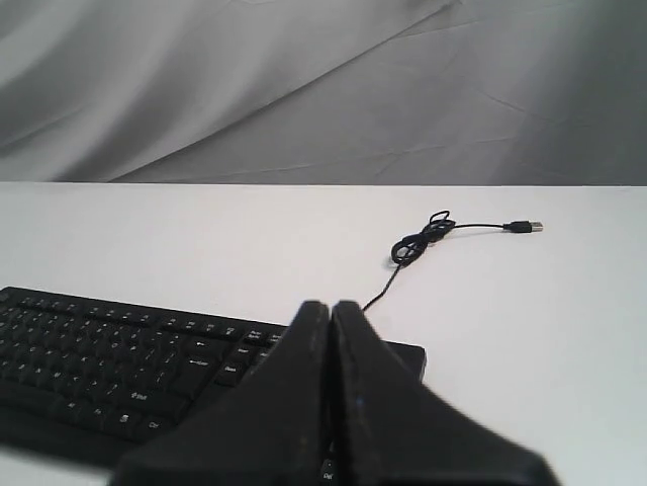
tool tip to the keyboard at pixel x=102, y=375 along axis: 8.4 in
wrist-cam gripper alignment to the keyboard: left 6.5 in and down 6.5 in
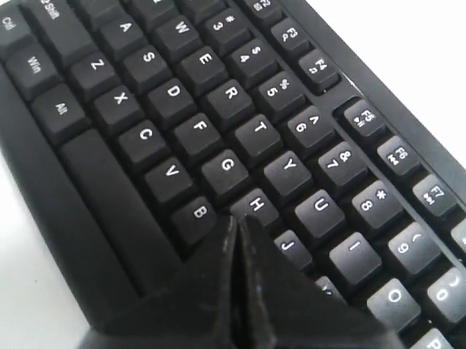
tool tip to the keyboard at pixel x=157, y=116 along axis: 1.5 in
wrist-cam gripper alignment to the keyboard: left 1.2 in and up 1.6 in
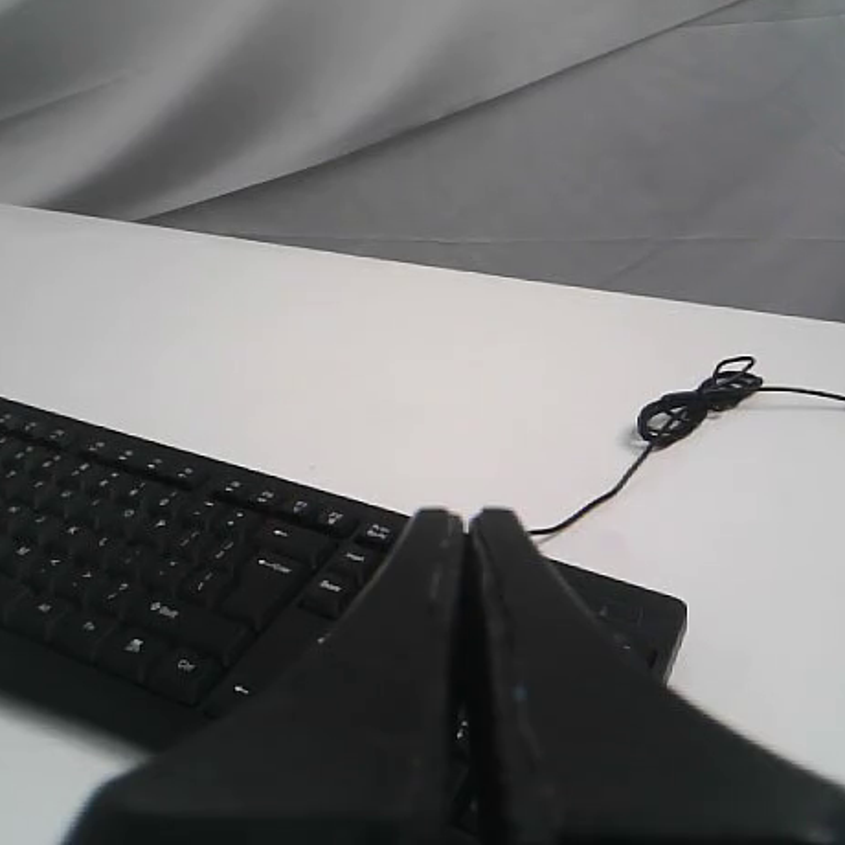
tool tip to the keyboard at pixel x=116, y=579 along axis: 8.7 in
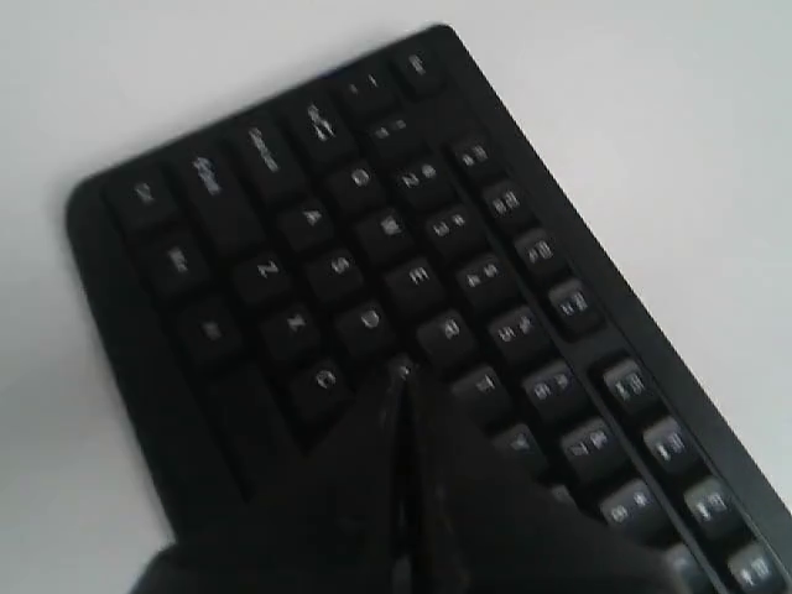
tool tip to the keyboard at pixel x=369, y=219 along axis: 3.0 in
